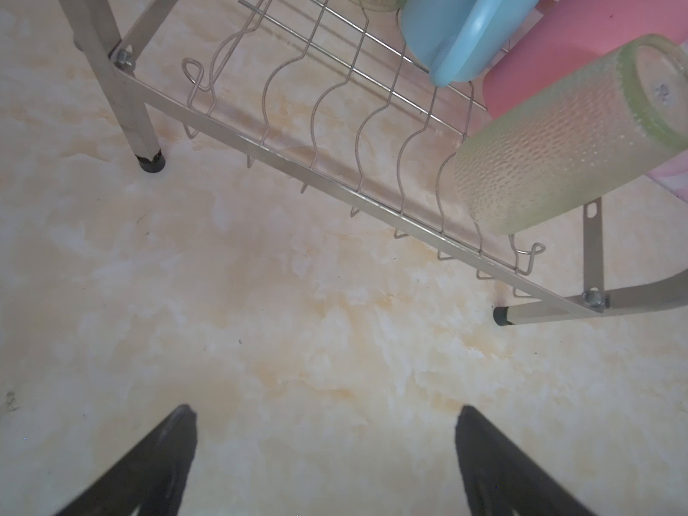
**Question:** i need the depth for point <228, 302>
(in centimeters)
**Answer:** The depth is 19.1 centimeters.

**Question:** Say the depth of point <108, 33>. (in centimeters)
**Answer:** Around 11.2 centimeters.

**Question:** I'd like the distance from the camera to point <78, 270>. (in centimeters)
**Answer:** It's roughly 16.3 centimeters from the lens.

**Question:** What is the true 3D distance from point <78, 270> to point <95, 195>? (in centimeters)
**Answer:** Roughly 4.6 centimeters in a straight line.

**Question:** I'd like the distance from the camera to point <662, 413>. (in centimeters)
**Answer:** Point <662, 413> sits about 32.5 centimeters away.

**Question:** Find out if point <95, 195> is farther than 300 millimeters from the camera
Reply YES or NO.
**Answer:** NO.

